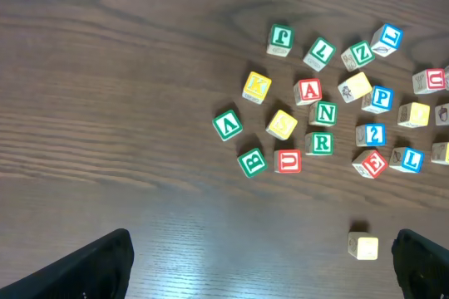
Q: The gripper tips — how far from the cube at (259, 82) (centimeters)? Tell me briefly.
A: Something like 29.1 centimetres.
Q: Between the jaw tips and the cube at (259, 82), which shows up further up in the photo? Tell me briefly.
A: In the photo, the cube at (259, 82) appears further up.
